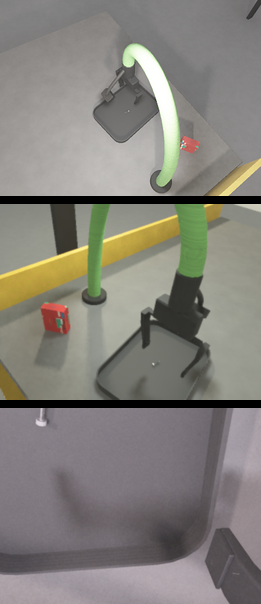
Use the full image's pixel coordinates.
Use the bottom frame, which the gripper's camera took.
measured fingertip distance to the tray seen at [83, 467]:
9.0 centimeters
